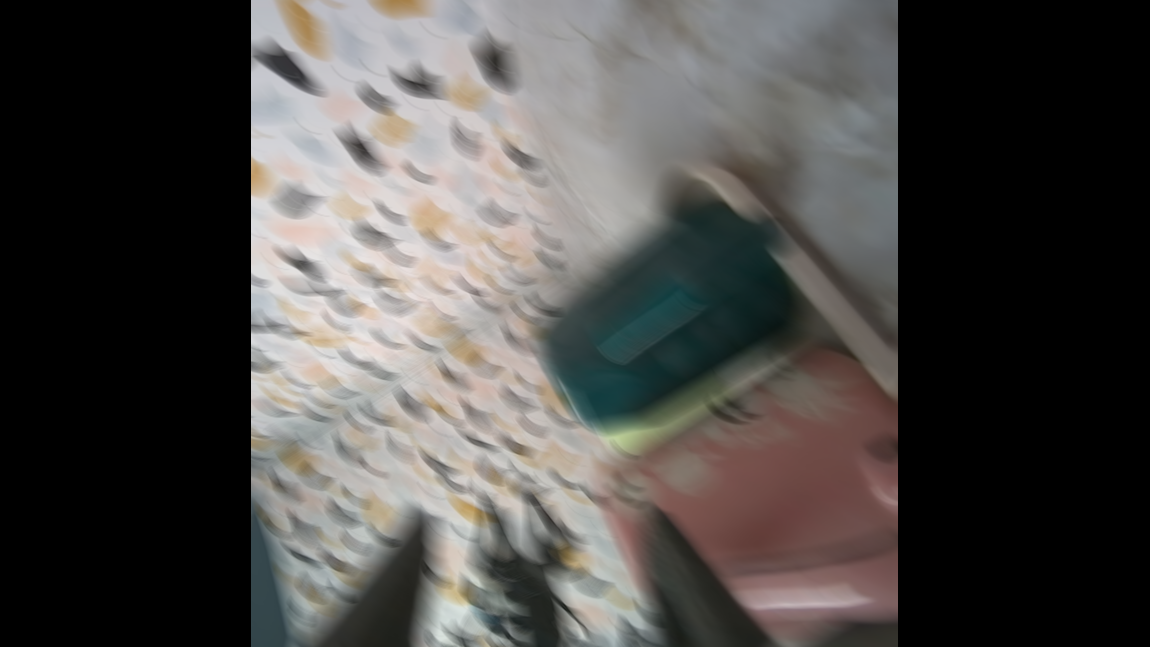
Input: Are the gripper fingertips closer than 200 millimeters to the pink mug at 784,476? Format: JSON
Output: {"answer": true}
